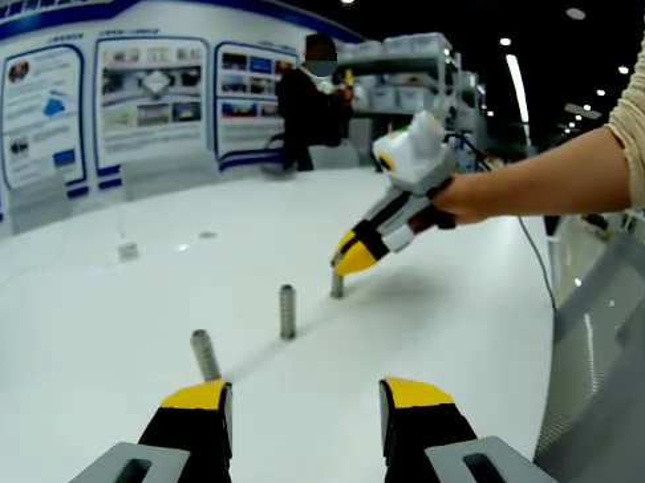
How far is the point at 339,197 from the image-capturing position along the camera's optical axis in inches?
35.08

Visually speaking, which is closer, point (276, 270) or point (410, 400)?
point (410, 400)

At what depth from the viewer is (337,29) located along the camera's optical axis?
2.788 meters

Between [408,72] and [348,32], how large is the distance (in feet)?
3.709

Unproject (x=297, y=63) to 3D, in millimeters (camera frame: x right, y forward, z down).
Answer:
(-221, 2525, -1874)

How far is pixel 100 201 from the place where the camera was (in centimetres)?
156.0

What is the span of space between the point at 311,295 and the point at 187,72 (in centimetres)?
225.6

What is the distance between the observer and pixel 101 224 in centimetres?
60.2

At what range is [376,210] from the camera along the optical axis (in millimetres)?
341

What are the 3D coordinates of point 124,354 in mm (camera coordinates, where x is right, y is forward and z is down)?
(-198, 215, 114)

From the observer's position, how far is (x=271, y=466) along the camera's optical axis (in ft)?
0.461

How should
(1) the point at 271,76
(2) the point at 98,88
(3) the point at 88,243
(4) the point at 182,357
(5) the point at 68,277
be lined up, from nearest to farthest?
(4) the point at 182,357
(5) the point at 68,277
(3) the point at 88,243
(2) the point at 98,88
(1) the point at 271,76

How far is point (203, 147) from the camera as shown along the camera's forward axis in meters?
2.095

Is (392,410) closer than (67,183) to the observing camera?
Yes

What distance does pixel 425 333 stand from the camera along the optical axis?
0.919 ft

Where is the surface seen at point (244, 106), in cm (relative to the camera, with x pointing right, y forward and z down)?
(-67.5, 226.0, -121.8)

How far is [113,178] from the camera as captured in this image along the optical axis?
159.7 cm

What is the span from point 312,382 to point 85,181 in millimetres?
2115

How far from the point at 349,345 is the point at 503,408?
0.165m

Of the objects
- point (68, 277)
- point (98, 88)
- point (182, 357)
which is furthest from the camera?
point (98, 88)

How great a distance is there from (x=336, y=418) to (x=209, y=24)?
2669 mm

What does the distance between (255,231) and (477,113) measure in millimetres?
3368

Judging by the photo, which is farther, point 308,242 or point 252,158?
point 252,158
